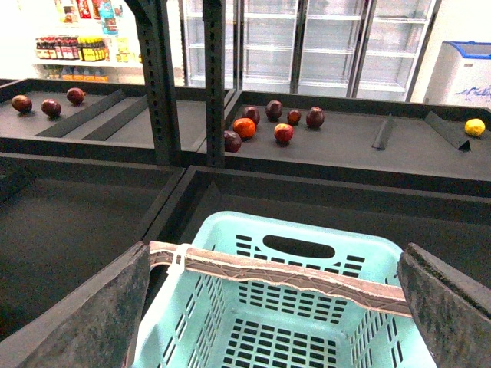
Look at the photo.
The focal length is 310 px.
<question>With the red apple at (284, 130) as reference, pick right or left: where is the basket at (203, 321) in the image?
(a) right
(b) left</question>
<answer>b</answer>
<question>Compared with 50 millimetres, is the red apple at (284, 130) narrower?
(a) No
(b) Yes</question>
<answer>a</answer>
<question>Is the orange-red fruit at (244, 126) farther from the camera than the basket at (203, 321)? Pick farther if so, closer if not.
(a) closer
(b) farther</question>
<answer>b</answer>
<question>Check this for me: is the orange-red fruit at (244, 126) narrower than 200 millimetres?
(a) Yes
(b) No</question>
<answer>a</answer>
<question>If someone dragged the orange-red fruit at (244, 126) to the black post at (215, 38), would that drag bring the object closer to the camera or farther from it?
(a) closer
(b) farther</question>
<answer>a</answer>
